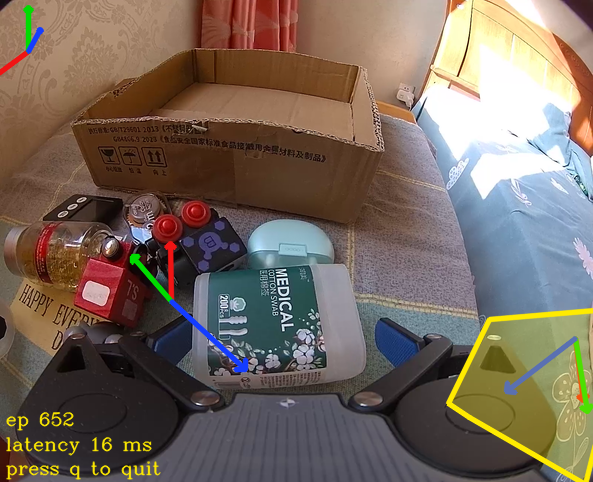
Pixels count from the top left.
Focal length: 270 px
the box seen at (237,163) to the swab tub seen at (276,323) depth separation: 6.9 centimeters
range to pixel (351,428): 4.7 centimeters
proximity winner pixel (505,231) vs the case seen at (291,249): the case seen at (291,249)
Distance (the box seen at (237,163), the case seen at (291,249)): 7.1 centimeters
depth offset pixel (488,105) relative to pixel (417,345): 77.1 centimeters
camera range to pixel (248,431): 4.6 centimeters
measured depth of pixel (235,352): 10.7 centimeters
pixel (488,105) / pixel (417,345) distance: 135.7 centimeters
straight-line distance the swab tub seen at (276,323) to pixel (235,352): 2.2 centimeters
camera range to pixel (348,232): 22.2 centimeters
